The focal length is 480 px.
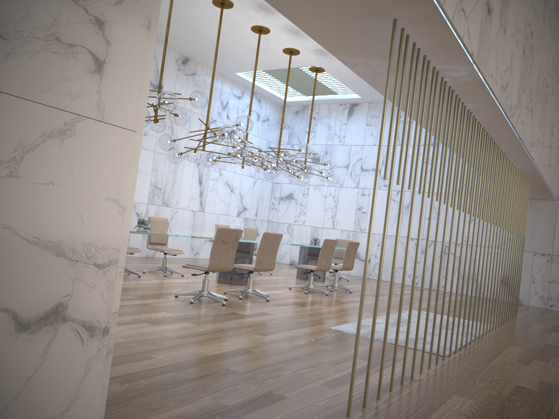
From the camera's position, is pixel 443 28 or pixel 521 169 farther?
pixel 521 169

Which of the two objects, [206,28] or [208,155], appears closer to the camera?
[208,155]

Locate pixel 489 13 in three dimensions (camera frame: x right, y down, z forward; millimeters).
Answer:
(1686, -1572, 3888)

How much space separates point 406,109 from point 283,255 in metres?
12.0

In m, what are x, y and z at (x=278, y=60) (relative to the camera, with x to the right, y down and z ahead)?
(-0.03, -3.52, 11.41)

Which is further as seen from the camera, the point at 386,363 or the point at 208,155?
the point at 208,155

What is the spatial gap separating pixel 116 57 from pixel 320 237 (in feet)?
44.4

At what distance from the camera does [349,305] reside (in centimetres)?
762

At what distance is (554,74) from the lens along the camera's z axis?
8328 mm

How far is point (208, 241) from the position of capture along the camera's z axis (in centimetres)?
1327

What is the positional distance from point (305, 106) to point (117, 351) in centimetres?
1248

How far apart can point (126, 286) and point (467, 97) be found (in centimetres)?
499

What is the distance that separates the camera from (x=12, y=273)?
2.92ft

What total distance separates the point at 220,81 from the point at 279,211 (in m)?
4.49

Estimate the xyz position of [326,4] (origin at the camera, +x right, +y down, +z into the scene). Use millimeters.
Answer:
(296, -1283, 3031)

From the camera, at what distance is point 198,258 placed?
1287 centimetres

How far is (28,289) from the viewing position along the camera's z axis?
919 millimetres

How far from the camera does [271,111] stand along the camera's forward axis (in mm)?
15198

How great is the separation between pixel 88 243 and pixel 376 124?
1340 cm

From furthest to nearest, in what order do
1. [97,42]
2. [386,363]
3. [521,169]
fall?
[521,169]
[386,363]
[97,42]

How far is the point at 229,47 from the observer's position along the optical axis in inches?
433

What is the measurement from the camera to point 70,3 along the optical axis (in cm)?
94

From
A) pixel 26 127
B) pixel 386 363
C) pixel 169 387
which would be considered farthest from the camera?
pixel 386 363
